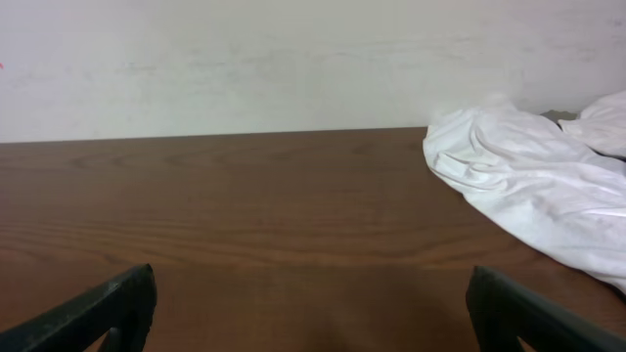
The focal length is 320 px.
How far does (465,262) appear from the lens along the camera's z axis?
0.31 metres

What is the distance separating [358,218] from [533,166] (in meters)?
0.23

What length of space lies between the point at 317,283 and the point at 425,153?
294 mm

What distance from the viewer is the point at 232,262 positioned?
1.100 feet

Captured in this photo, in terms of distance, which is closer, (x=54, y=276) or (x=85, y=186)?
(x=54, y=276)

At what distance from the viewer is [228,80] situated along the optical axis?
1.896 ft

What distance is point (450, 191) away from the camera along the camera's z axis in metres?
0.41

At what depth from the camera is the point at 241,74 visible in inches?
22.39

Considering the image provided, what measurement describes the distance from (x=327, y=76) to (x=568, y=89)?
15.94 inches

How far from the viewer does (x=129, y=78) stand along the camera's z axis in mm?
597

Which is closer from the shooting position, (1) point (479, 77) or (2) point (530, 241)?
(2) point (530, 241)

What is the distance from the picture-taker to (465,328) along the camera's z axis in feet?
0.83

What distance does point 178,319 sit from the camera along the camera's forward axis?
11.05 inches

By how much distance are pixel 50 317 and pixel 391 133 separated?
56.1 cm

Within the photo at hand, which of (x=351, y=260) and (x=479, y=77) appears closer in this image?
(x=351, y=260)

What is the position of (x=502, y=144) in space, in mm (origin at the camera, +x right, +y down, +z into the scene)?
(274, -43, 450)

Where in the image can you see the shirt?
(538, 181)

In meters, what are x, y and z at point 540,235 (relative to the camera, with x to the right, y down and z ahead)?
(0.235, 0.062, 0.321)
